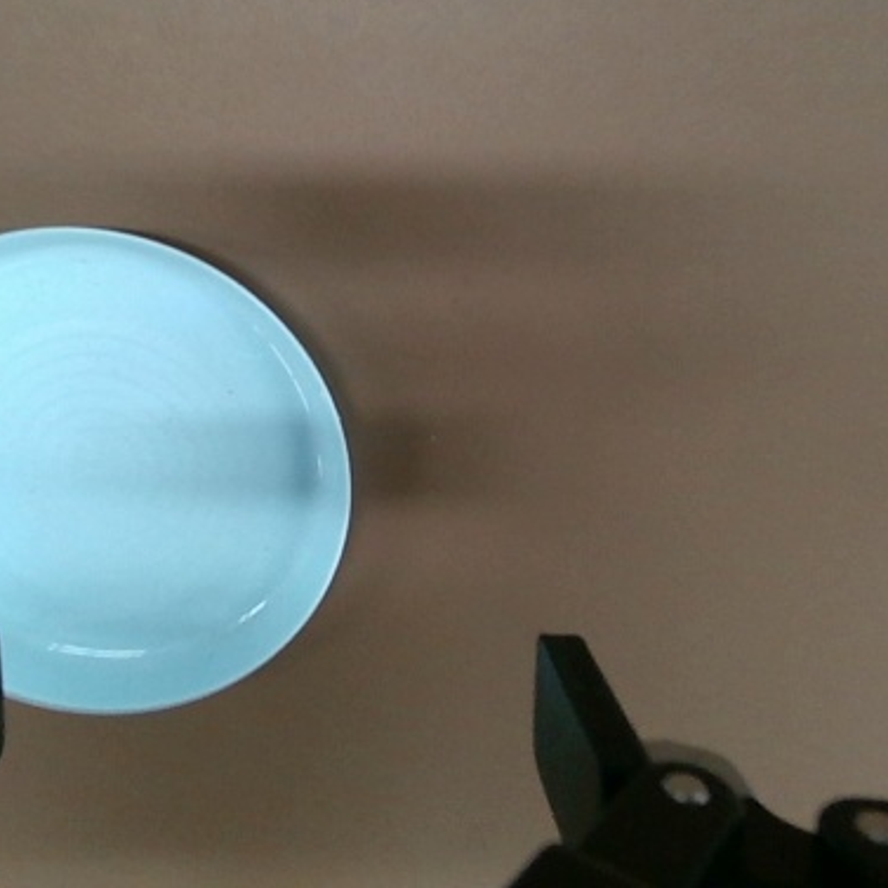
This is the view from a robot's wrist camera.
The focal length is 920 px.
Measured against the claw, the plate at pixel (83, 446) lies left.
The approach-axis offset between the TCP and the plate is 16.8 cm.
